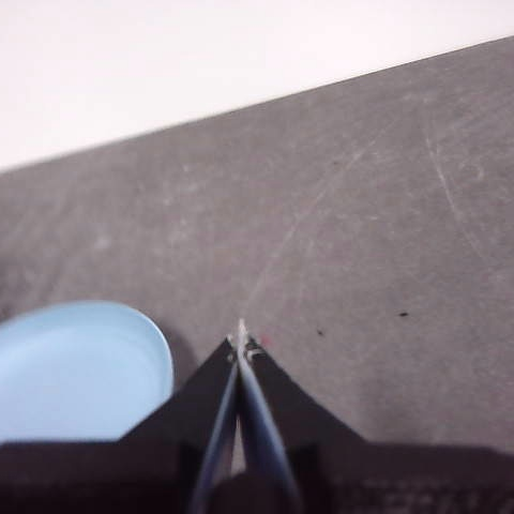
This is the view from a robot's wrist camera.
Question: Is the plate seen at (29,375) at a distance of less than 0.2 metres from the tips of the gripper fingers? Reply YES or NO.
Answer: NO

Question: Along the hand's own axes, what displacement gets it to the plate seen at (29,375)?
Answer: 0.146 metres to the left, 0.127 metres down and 0.169 metres forward

